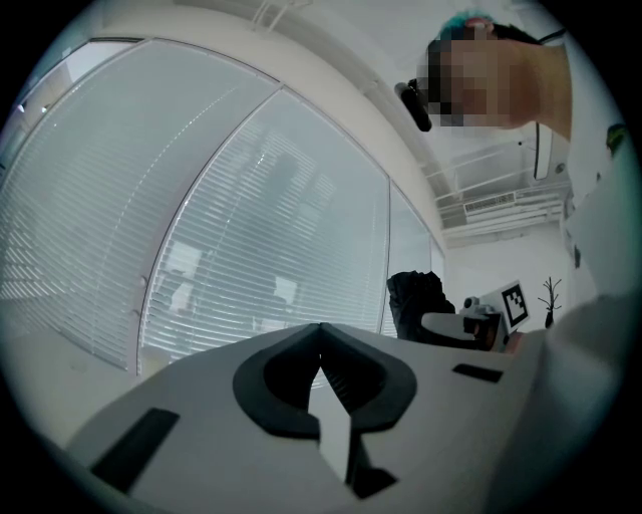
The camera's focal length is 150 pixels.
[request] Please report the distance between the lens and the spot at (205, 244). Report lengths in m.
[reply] 0.401 m
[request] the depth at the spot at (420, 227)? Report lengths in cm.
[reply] 156.4 cm
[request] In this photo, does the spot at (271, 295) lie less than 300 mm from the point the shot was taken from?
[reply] no
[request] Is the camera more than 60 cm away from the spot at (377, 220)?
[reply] yes
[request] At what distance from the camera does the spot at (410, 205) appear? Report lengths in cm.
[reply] 145.6 cm
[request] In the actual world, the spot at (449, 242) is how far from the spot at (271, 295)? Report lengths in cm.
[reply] 344.7 cm
